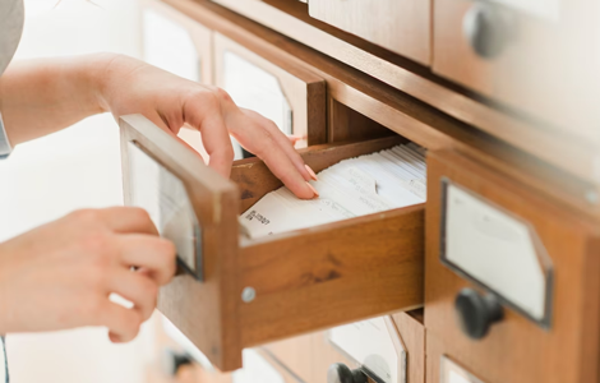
farther from camera: the stack of index cards at (345, 193) or the label card in holder at (495, 252)?
Options: the label card in holder | the stack of index cards
the stack of index cards
need width of the metal drawer hardware at (476, 312)
Options: 2.9 cm | 5.1 cm
2.9 cm
Could a parallel gripper set to 20 cm close around the open drawer at (281, 261)?
Options: No | Yes
Yes
Give the true size of the label card in holder at (495, 252) along its longest axis.
Options: 49.1 cm | 9.7 cm | 28.6 cm | 16.6 cm
9.7 cm
